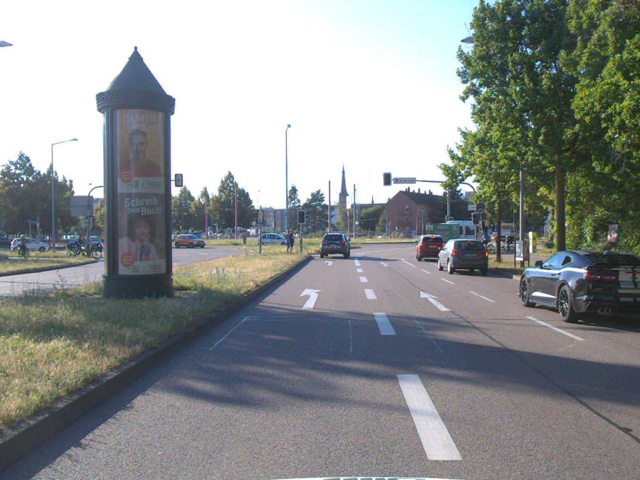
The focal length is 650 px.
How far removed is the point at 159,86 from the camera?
1462cm

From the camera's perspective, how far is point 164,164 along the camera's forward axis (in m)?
14.7

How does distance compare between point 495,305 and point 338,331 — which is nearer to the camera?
point 338,331

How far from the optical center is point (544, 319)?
1255 centimetres

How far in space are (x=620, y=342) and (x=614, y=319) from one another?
1.00 m

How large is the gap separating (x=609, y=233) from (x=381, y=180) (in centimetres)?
2063

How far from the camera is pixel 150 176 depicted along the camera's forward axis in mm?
14343

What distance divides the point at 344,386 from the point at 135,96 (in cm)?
939

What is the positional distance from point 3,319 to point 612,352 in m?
8.97

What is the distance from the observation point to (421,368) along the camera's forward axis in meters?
7.73

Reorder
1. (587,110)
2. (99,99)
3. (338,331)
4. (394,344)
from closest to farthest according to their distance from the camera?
(394,344) → (338,331) → (99,99) → (587,110)

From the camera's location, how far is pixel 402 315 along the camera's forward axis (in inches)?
508

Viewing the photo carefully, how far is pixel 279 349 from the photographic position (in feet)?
29.8

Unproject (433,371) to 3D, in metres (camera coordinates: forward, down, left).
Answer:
(7.64, 1.48, -1.34)

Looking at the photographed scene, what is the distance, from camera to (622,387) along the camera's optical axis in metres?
6.84

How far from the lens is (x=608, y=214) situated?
111 ft

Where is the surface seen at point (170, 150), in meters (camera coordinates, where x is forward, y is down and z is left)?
(14.75, -1.93, 3.38)

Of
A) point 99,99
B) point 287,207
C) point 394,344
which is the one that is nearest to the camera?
point 394,344

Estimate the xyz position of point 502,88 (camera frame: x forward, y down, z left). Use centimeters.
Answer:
(2410, -540, -683)

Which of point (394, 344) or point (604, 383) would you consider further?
point (394, 344)

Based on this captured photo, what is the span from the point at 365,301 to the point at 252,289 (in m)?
3.04

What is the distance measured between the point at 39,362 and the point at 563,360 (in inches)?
245

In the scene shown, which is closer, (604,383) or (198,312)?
(604,383)
